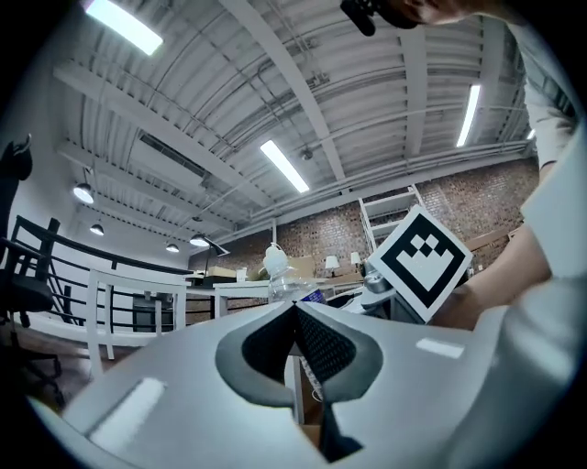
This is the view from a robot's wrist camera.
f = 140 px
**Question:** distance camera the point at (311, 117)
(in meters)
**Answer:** Close to 1.487 meters.

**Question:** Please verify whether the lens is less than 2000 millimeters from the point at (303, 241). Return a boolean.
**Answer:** false

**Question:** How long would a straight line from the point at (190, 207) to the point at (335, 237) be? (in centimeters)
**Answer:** Straight line: 396.3 centimeters.

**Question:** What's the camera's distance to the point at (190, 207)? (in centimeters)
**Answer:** That's 340.0 centimeters.

